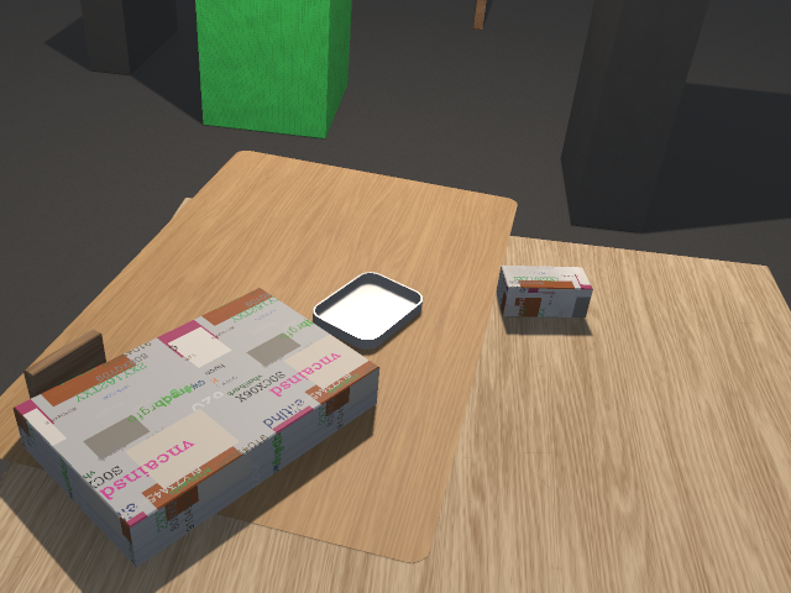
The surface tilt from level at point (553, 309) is 90°.
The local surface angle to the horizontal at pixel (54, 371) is 89°.
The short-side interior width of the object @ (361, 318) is 6 centimetres.
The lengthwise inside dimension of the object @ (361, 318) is 8 centimetres.
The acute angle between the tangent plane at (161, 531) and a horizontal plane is 90°.
